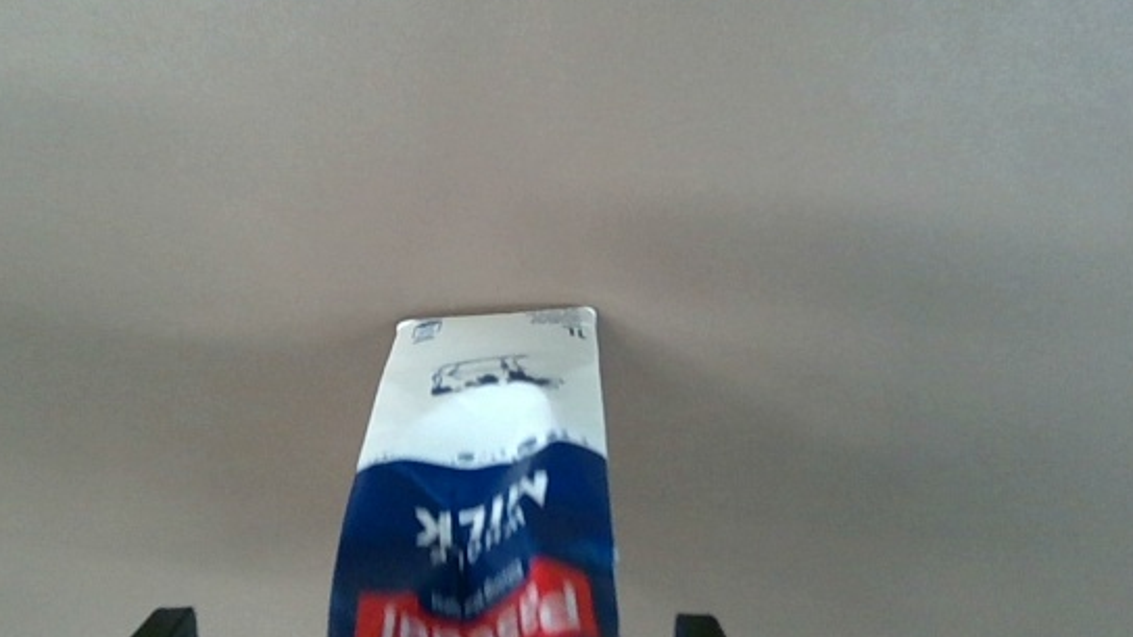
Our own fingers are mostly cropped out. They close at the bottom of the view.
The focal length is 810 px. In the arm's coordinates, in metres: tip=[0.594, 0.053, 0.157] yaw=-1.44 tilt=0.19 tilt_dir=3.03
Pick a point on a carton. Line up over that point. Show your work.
Carton: pixel (483, 523)
Spot straight below the gripper: (444, 633)
Offset right in the image ≈ 0.008 m
Offset up in the image ≈ 0.021 m
Image right, in the arm's axes = (cos(yaw), sin(yaw)) = (cos(-1.44), sin(-1.44)) = (0.130, -0.991)
Image up, in the arm's axes = (-sin(yaw), cos(yaw)) = (0.991, 0.130)
Move = offset right × image right + offset up × image up = 0.008 × (0.130, -0.991) + 0.021 × (0.991, 0.130) = (0.022, -0.005) m
New position = tip + move = (0.594, 0.053) + (0.022, -0.005) = (0.616, 0.048) m
Length of the move = √(0.022² + (-0.005)²) = 0.023 m
Lined up already (within 0.02 m)? 0.023 ≥ 0.02, so no
